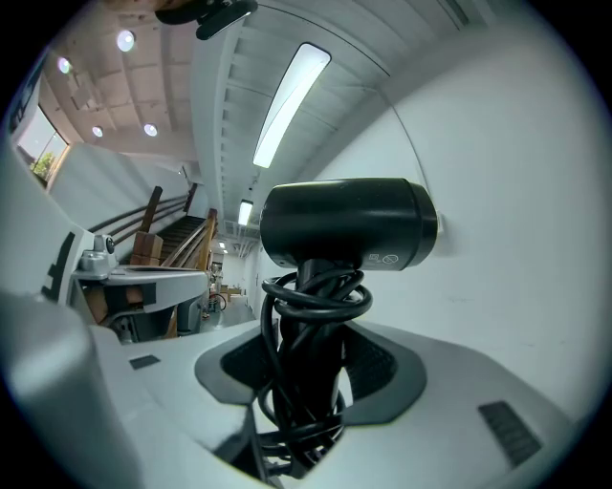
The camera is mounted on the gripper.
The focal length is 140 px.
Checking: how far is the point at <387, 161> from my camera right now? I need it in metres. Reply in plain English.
It's roughly 0.617 m from the lens.

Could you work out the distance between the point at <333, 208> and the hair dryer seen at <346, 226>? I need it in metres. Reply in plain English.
Roughly 0.015 m in a straight line.

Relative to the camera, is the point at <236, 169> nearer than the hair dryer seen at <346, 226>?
Nope

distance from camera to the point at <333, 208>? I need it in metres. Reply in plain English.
Maybe 0.092 m.

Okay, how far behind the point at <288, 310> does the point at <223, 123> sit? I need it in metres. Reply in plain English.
Approximately 1.003 m.

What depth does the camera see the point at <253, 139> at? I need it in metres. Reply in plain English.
Around 1.318 m.

